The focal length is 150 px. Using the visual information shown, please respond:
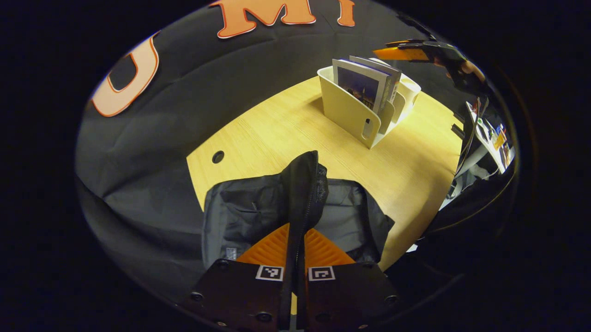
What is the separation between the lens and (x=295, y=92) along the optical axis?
603mm

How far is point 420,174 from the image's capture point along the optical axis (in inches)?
13.45

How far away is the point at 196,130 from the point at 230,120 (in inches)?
6.20

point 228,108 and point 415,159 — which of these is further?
point 228,108

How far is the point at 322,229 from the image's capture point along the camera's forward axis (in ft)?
1.028

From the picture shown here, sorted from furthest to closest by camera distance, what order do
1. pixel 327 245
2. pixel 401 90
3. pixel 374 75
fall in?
pixel 401 90 → pixel 374 75 → pixel 327 245

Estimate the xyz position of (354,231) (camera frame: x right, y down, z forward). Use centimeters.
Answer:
(14.2, 16.8, 29.8)

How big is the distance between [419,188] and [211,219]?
608mm

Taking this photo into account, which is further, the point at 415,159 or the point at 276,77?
the point at 276,77

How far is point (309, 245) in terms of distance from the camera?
0.098 metres

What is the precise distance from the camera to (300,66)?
519 millimetres

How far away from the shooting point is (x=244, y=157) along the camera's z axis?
1.616ft

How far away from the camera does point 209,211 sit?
1.098 ft

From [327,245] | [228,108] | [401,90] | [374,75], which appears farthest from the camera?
[228,108]

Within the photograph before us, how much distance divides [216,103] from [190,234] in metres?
0.644

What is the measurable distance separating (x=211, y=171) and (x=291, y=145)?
0.322 m

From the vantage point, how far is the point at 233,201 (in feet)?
1.166

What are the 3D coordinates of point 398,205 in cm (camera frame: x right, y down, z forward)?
(28.7, 11.8, 32.3)

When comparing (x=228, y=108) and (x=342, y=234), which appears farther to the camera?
(x=228, y=108)

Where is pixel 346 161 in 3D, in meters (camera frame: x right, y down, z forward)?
(0.151, -0.024, 0.412)

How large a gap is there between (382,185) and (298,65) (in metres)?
0.636

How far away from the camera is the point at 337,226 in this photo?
31.3 centimetres

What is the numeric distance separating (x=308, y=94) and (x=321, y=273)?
2.244 feet
